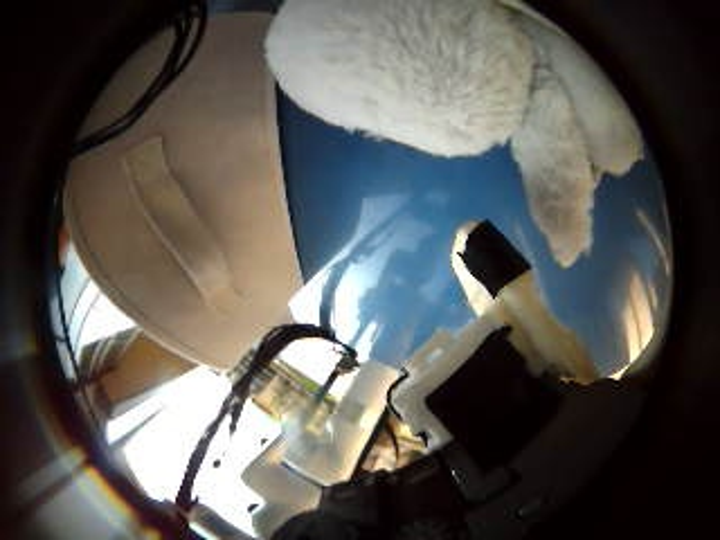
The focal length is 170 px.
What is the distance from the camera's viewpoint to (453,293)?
0.419 ft

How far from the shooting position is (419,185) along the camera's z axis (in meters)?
0.093

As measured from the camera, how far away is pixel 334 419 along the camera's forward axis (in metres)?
0.279

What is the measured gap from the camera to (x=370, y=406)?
11.62 inches

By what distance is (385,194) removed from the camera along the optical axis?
4.20 inches

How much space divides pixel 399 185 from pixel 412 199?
0.039 ft

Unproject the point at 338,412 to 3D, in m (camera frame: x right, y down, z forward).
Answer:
(-0.044, 0.310, 0.289)

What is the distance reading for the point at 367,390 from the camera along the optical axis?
31.7cm

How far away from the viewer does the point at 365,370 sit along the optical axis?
0.356m

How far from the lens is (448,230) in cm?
10.0

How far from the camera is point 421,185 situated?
92 millimetres

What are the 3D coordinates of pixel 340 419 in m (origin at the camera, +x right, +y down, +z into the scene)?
(-0.039, 0.315, 0.273)

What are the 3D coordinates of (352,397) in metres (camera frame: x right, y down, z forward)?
(-0.016, 0.283, 0.312)
